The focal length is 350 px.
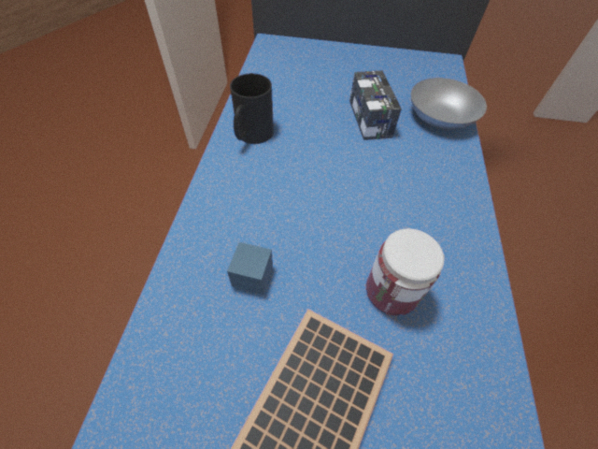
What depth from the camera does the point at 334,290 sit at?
0.534 meters

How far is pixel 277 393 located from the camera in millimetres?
434

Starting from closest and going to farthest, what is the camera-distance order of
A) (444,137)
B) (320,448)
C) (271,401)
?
(320,448) → (271,401) → (444,137)

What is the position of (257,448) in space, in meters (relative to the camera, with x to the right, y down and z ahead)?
(-0.048, 0.259, 0.403)

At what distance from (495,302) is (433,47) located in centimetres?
71.5

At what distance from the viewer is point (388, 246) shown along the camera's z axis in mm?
443

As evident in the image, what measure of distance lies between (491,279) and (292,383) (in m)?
0.351

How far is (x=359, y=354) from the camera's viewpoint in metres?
0.464

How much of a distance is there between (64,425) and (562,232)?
6.263ft

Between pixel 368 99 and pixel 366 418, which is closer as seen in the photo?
pixel 366 418

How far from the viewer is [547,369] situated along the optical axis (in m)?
1.137

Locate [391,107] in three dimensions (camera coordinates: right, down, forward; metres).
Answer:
(0.181, -0.228, 0.677)

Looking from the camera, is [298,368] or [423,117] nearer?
[298,368]

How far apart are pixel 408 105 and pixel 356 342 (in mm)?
573

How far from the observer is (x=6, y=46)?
210.8cm

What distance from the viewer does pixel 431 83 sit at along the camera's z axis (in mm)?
791

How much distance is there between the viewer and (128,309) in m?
1.215
